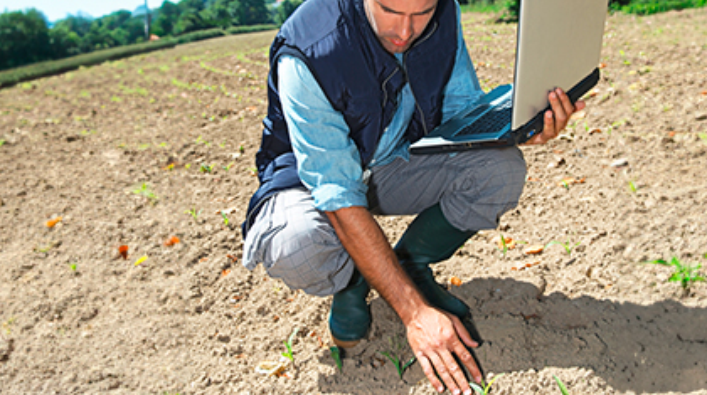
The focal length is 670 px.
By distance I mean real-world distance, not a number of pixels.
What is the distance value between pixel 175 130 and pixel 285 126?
3.52 m

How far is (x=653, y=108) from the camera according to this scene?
3.92 meters

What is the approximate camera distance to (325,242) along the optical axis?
1.97 meters

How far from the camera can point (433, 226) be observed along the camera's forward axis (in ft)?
7.27

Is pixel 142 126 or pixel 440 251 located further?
pixel 142 126

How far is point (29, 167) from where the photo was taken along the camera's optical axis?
4905mm

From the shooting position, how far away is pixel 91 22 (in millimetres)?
16860

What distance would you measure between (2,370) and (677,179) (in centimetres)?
284

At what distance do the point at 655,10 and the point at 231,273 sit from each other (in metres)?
8.95

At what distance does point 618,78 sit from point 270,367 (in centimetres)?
367

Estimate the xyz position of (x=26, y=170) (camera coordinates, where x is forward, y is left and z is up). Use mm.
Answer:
(4823, 2265, 195)

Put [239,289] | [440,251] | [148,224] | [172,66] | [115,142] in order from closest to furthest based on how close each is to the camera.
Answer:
[440,251] → [239,289] → [148,224] → [115,142] → [172,66]

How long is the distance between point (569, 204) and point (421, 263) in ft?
3.32

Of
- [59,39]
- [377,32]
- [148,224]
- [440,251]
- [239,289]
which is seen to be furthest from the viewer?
[59,39]

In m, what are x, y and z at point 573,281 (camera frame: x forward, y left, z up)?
(2.37, -0.79, -0.30)

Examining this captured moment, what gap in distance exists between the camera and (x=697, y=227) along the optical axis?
8.27 feet

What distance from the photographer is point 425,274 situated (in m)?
2.25

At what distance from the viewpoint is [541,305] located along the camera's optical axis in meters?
2.25

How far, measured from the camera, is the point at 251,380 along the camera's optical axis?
2190 millimetres

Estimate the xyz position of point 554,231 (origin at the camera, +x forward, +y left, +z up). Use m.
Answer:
(2.75, -0.84, -0.14)

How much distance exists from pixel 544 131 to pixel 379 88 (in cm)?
51

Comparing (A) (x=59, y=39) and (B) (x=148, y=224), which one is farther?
(A) (x=59, y=39)
